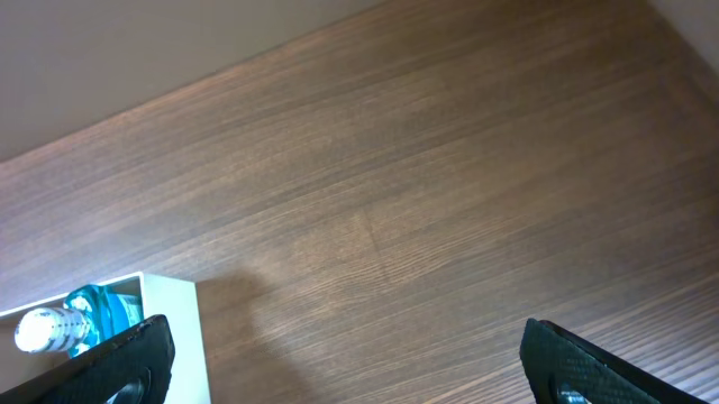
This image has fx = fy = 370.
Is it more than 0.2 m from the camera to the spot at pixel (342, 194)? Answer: yes
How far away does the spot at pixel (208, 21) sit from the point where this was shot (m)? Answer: 0.464 m
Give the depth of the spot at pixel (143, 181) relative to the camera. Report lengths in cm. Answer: 49.4 cm
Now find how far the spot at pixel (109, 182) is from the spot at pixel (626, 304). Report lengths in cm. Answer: 65.5 cm
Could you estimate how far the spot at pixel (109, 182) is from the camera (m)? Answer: 0.499 m
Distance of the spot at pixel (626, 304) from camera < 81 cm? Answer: yes
